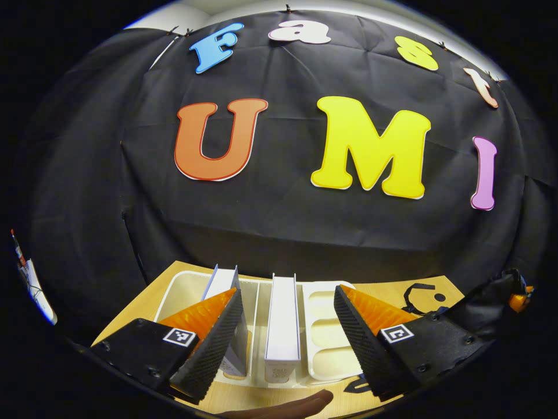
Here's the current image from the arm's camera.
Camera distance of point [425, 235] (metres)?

Depth: 0.437 metres.

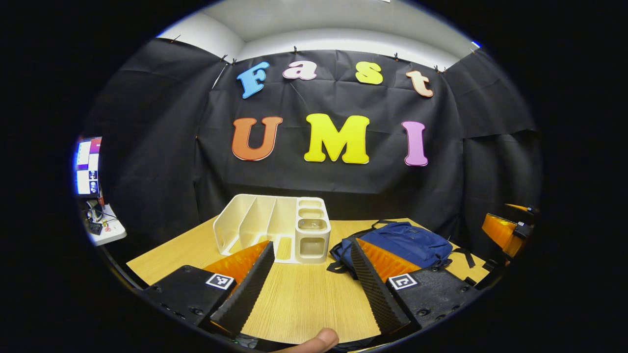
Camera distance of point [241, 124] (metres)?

Depth: 0.796 metres.

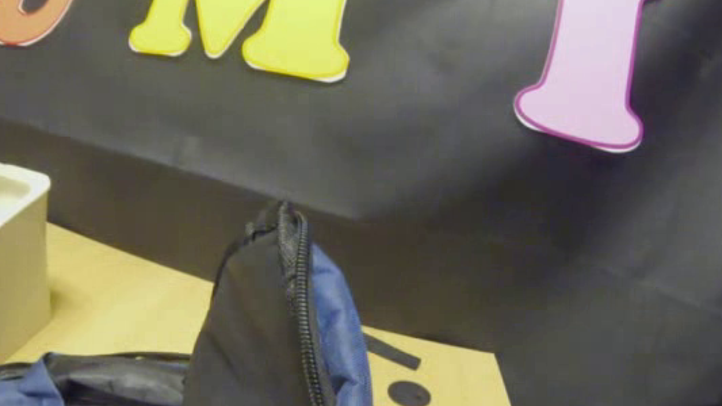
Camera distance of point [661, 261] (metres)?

Depth: 0.491 metres.

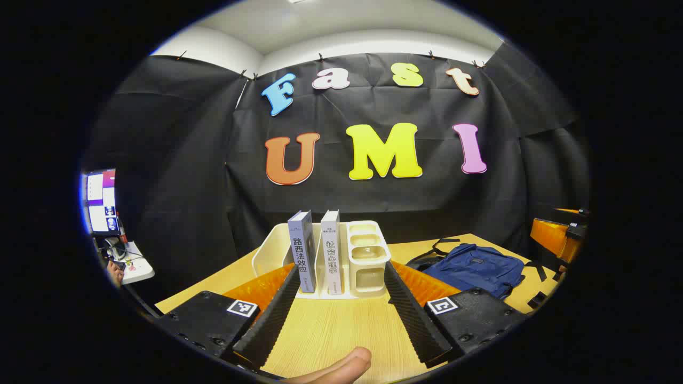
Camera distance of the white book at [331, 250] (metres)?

Depth: 0.351 metres.

